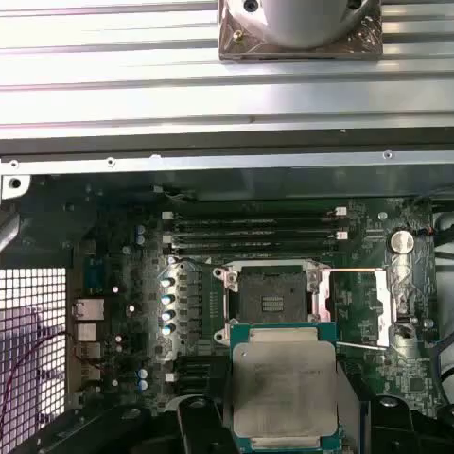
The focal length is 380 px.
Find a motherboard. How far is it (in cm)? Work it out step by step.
Pixel: (175, 270)
Endpoints: (75, 303), (437, 307)
Span in the image = sqrt((437 - 75)^2 + (307 - 303)^2) = 362 px
Actual span: about 30.2 cm
Depth = focal length * actual span / span in the image = 380 * 30.2 / 362 = 31.7 cm
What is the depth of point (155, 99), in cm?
36.8
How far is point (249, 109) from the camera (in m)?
0.36
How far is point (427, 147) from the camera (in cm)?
18.4
